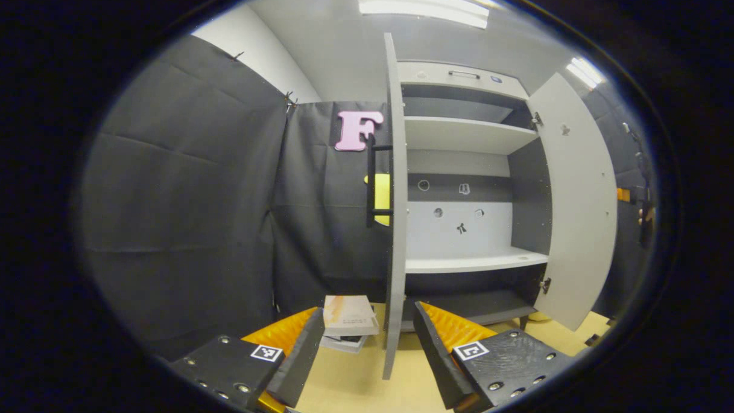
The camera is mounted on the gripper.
The depth at the spot at pixel (432, 229) is 28.6 in.
The range from the camera to the spot at pixel (495, 197) is 26.9 in.
Taking depth into account, the spot at pixel (210, 222) and the spot at pixel (374, 349) are 31.5 in apart.
Of the spot at pixel (495, 214) and the spot at pixel (210, 222), the lower depth value goes to the spot at pixel (210, 222).
The estimated depth of the spot at pixel (283, 104) from the camera is 42.6 in.
Measured from the camera, the closer of the spot at pixel (374, 349) and the spot at pixel (356, 110) is the spot at pixel (374, 349).
Going straight from the spot at pixel (356, 110) to the spot at pixel (432, 229) covers 37.3 in.
